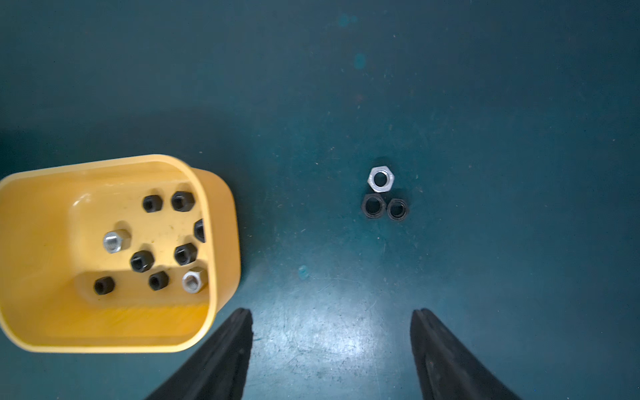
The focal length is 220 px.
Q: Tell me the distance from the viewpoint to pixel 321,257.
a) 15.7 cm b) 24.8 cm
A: b
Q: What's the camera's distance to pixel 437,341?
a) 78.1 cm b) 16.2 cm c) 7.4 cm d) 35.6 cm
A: c
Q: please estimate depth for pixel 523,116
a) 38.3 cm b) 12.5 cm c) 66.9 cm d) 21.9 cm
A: d
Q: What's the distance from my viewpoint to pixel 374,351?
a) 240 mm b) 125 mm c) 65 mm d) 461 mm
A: a
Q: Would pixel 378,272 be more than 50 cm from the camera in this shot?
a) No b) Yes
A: a
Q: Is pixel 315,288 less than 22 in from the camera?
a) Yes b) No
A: a
